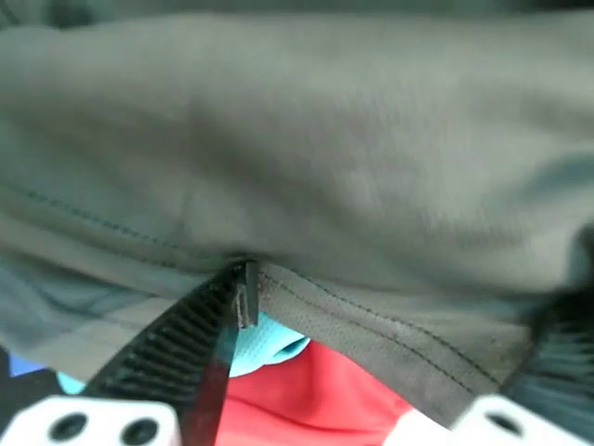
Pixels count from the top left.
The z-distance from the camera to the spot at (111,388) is 3.9 inches.
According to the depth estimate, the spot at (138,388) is 3.9 inches from the camera.
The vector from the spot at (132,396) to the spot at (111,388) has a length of 0.2 inches.
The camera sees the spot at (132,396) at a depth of 3.9 inches.
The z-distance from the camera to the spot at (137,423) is 3.5 inches.
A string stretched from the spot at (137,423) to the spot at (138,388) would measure 0.5 inches.
